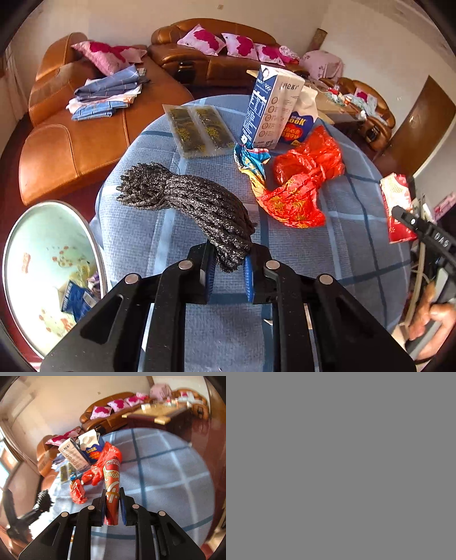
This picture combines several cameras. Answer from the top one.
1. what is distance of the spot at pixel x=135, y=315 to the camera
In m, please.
Close to 0.048 meters.
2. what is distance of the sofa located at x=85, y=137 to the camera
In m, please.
Close to 0.519 meters.
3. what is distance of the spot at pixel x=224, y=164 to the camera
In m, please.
Close to 0.239 meters.
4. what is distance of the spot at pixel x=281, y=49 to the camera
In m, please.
Close to 2.039 meters.
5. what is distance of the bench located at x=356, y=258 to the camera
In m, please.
Close to 0.193 meters.
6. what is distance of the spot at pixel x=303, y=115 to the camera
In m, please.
Close to 0.264 meters.
